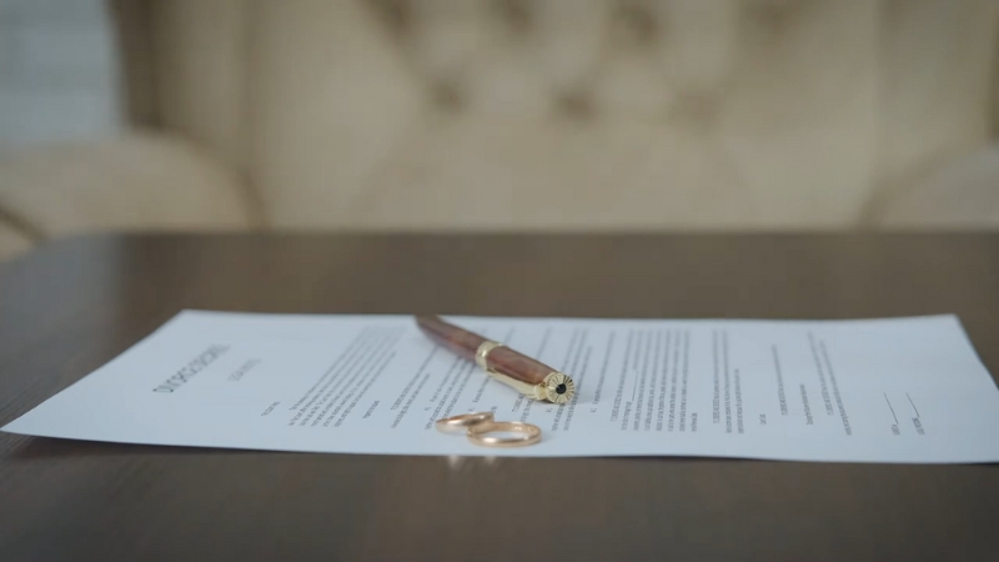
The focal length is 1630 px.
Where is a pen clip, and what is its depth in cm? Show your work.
Position in the image: (518, 385)
Edge pixels: (486, 370), (543, 396)
Size in the image = √((543 − 486)² + (396 − 370)²) = 63 px
Actual size ≈ 2.1 cm
Depth = focal length × actual size ÷ size in the image = 1630 × 2.1 ÷ 63 = 54.3 cm
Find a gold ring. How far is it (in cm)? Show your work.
Position in the image: (503, 427)
Edge pixels: (468, 433), (540, 435)
Size in the image = √((540 − 468)² + (435 − 433)²) = 72 px
Actual size ≈ 2.2 cm
Depth = focal length × actual size ÷ size in the image = 1630 × 2.2 ÷ 72 = 49.8 cm
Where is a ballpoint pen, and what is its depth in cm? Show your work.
Position in the image: (501, 361)
Edge pixels: (416, 319), (571, 396)
Size in the image = √((571 − 416)² + (396 − 319)²) = 173 px
Actual size ≈ 5.8 cm
Depth = focal length × actual size ÷ size in the image = 1630 × 5.8 ÷ 173 = 54.6 cm
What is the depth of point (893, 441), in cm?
49.2
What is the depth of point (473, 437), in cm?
49.6
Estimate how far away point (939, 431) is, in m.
0.499
